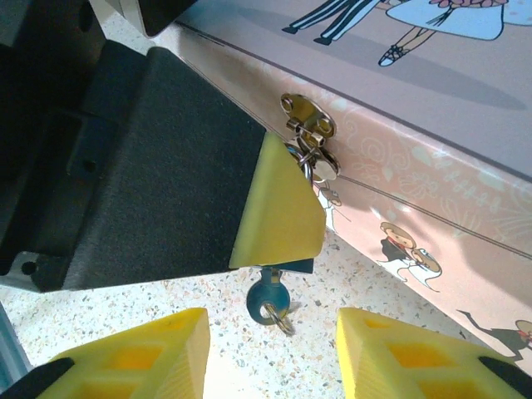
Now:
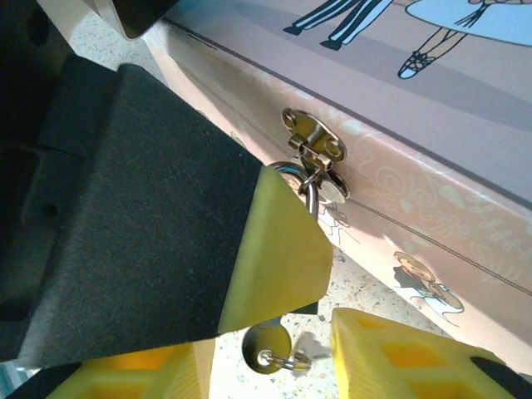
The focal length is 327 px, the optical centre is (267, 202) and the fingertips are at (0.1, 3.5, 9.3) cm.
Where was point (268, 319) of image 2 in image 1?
[270, 265]
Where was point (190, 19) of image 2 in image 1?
[200, 22]
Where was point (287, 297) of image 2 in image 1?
[286, 246]
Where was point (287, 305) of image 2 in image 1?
[286, 254]
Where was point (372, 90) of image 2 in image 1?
[357, 76]
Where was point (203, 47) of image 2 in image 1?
[212, 45]
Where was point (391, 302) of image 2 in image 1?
[382, 285]
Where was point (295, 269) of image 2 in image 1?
[293, 220]
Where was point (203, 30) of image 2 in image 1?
[211, 31]
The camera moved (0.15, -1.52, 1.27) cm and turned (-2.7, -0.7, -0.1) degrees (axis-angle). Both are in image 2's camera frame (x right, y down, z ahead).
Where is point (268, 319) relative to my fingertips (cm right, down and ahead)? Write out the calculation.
Match in image 1: (270, 265)
Lens distortion: small
Corrected for the turn = (270, 265) rotated by (2.7, 0.7, 0.1) degrees = (274, 249)
Parallax in y = 249 − 319 = -70 px
Pixels from centre = 249 − 202 = 47 px
Depth = (focal length × move down − pixels from centre × move ahead) / parallax = (327 × (-1.52) − 47 × 1.27) / (-70) = (-497.04 − 59.69) / (-70) = -556.73 / (-70) = 8.0 cm
Right of the camera = (x − centre x) × depth / focal length = (268 − 267) × 8.0 / 327 = 0.0 cm
Down from the camera = (y − centre y) × depth / focal length = (319 − 202) × 8.0 / 327 = 2.9 cm
From the fingertips = (right, down, depth) − fingertips = (0.0, 2.9, 8.0) − (0.1, 3.5, 9.3) = (-0.1, -0.6, -1.3) cm
Between the fingers? maybe
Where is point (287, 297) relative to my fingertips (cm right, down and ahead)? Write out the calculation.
Match in image 1: (286, 246)
Lens distortion: small
Corrected for the turn = (286, 246) rotated by (2.7, 0.7, 0.1) degrees = (290, 230)
Parallax in y = 230 − 297 = -67 px
Pixels from centre = 230 − 202 = 28 px
Depth = (focal length × move down − pixels from centre × move ahead) / parallax = (327 × (-1.52) − 28 × 1.27) / (-67) = (-497.04 − 35.56) / (-67) = -532.6 / (-67) = 7.9 cm
Right of the camera = (x − centre x) × depth / focal length = (287 − 267) × 7.9 / 327 = 0.5 cm
Down from the camera = (y − centre y) × depth / focal length = (297 − 202) × 7.9 / 327 = 2.3 cm
From the fingertips = (right, down, depth) − fingertips = (0.5, 2.3, 7.9) − (0.1, 3.5, 9.3) = (0.4, -1.2, -1.4) cm
Between the fingers? maybe
